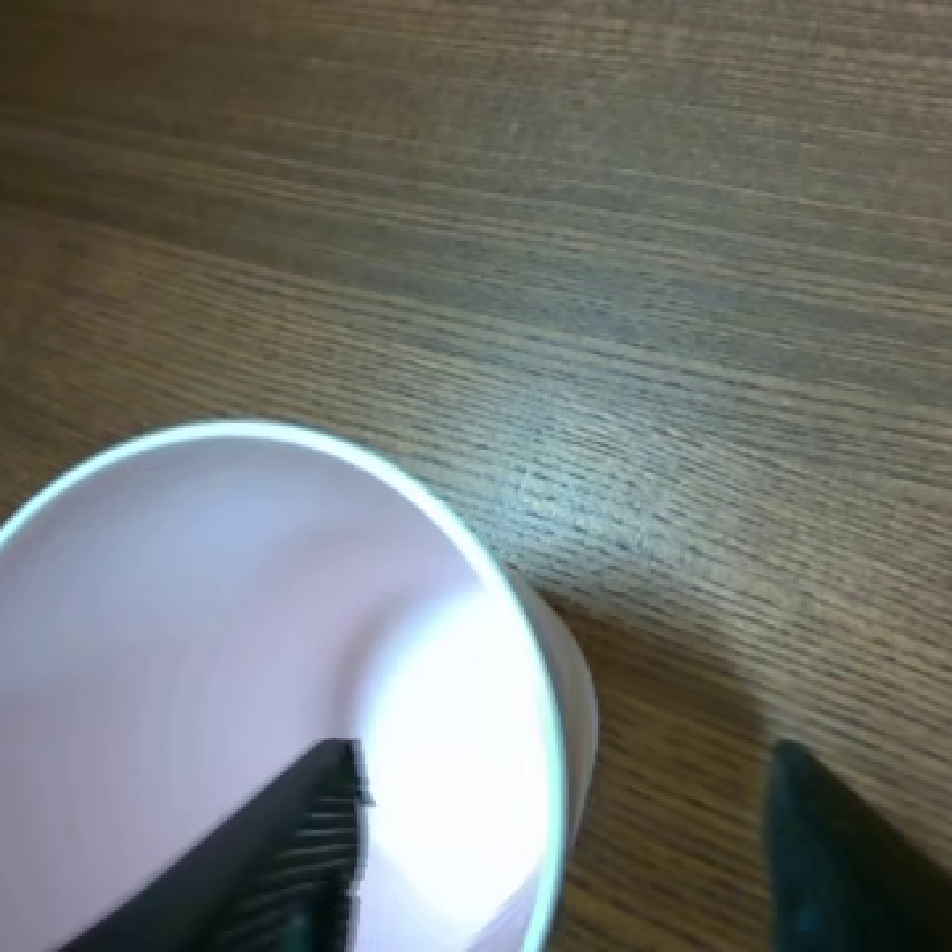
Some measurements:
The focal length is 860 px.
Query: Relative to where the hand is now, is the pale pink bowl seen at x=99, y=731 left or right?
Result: left
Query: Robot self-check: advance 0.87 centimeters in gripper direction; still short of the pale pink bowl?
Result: yes
